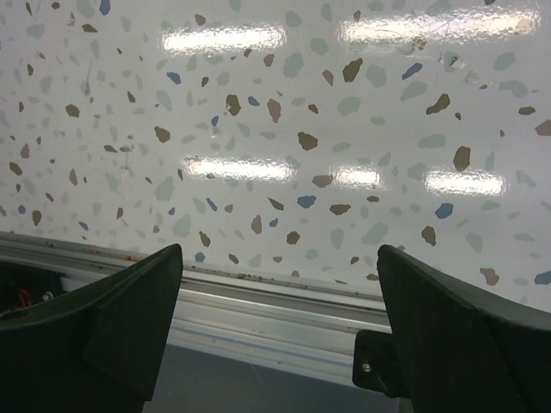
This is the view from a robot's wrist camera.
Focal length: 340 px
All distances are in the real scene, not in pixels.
The segment joining point (x=429, y=379) and point (x=332, y=359) has a length of 29.9 centimetres.
The distance from the camera to point (x=40, y=338) comes out to 6.2 centimetres.
Between point (x=429, y=379) and point (x=170, y=312), the one closer to the camera is point (x=429, y=379).
Between point (x=522, y=32) and point (x=374, y=188), the distance is 15.1 centimetres.
